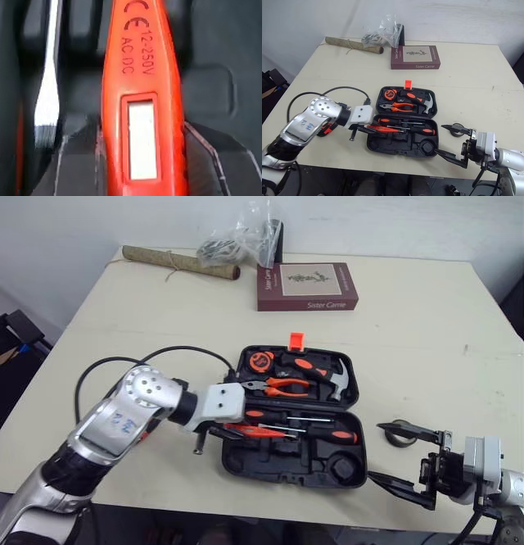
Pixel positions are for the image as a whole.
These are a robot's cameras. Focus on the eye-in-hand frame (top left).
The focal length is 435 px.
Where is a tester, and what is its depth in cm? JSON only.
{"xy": [137, 38], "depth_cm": 10.3}
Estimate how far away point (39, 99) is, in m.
0.131
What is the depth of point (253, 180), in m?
0.070
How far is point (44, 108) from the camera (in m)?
0.130
